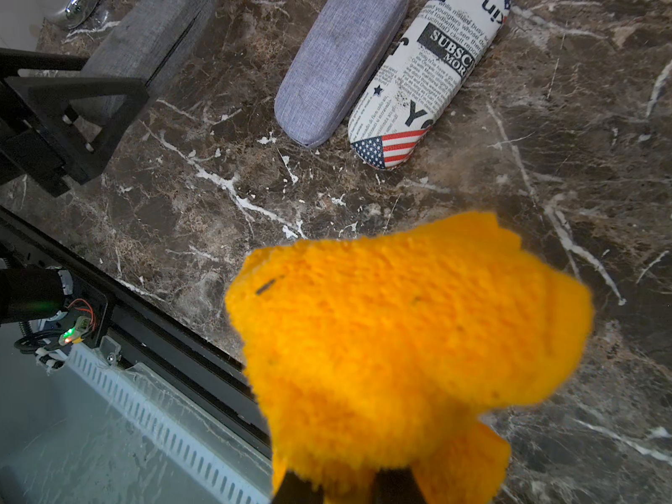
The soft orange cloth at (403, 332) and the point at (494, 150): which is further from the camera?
point at (494, 150)
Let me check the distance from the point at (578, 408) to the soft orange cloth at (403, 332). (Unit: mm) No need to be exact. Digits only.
232
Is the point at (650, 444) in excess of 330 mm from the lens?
no
